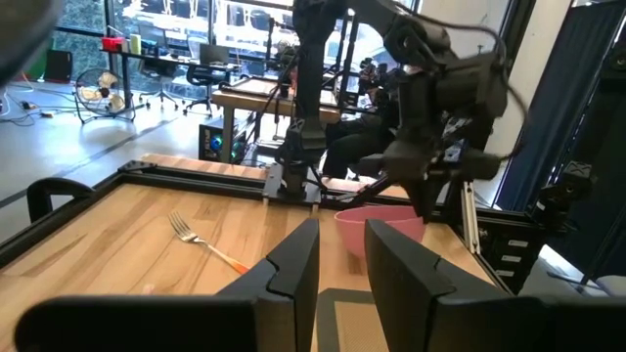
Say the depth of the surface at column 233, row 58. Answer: 400.6 cm
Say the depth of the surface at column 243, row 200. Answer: 69.2 cm
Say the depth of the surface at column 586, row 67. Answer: 227.6 cm
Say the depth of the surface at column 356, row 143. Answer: 190.4 cm
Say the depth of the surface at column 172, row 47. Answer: 398.6 cm
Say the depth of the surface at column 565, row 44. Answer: 245.4 cm
